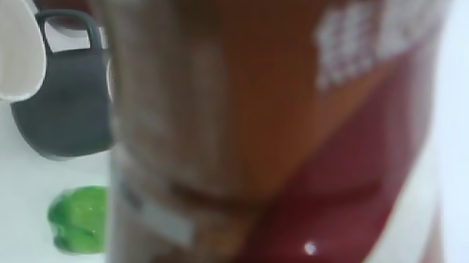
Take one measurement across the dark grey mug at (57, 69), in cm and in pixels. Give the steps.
Physical span ~ 12.1 cm
Edges: (54, 10), (63, 157)
Span in the image = sqrt((63 - 54)**2 + (157 - 10)**2) = 147 px
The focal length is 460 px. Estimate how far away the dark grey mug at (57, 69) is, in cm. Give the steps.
Depth = focal length * physical span / span in the image = 460 * 12.1 / 147 = 37.9 cm
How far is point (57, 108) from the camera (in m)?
0.352
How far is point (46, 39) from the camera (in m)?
0.399
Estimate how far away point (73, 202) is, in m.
0.379
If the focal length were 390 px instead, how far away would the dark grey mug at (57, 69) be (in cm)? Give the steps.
Depth = focal length * physical span / span in the image = 390 * 12.1 / 147 = 32.1 cm
